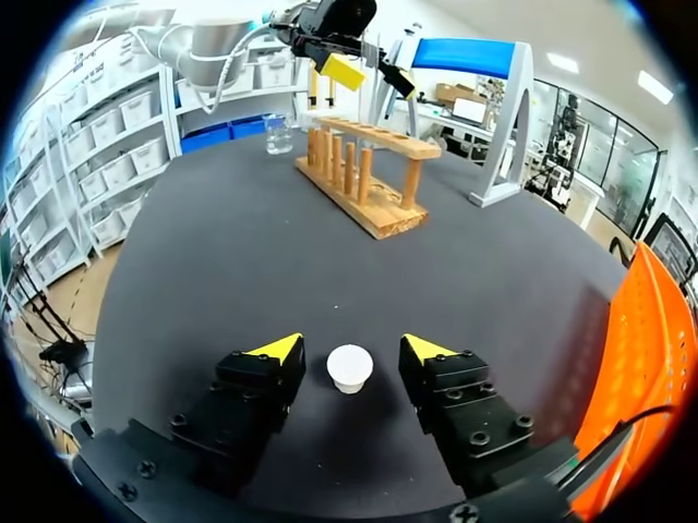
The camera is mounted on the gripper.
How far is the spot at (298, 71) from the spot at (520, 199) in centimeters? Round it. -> Somewhere around 227 cm.
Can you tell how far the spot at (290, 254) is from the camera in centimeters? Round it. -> Roughly 20 cm.
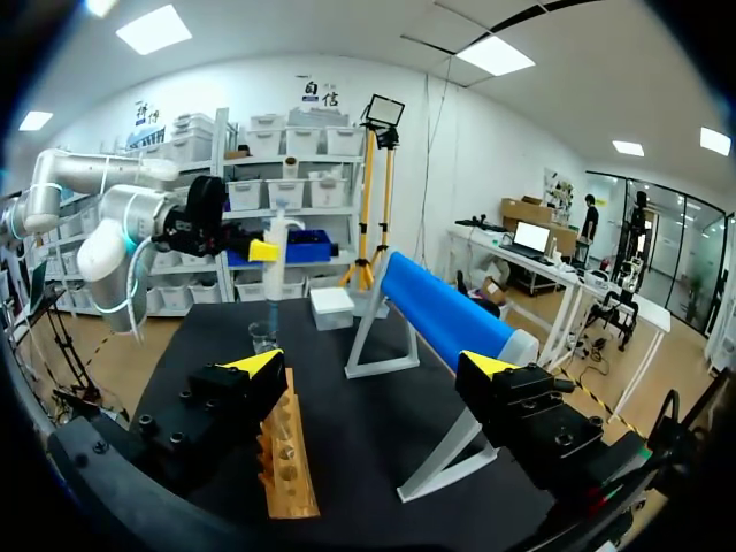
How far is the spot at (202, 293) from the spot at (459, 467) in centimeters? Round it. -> Somewhere around 216 cm.
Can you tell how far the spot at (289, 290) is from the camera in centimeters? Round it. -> Roughly 196 cm.
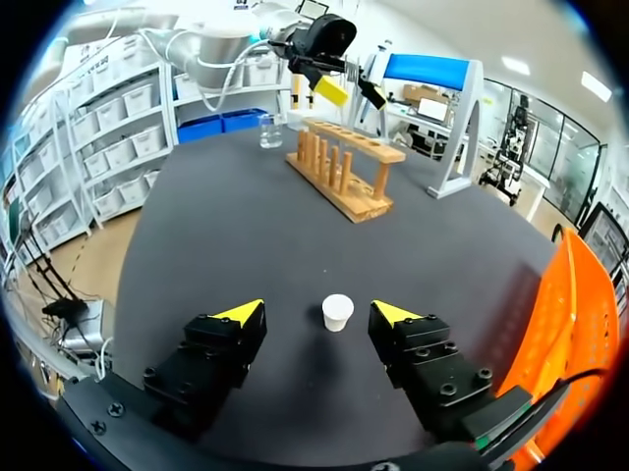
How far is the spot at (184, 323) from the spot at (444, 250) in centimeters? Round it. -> Somewhere around 28 cm.
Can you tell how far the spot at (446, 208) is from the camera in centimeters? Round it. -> Roughly 29 cm.
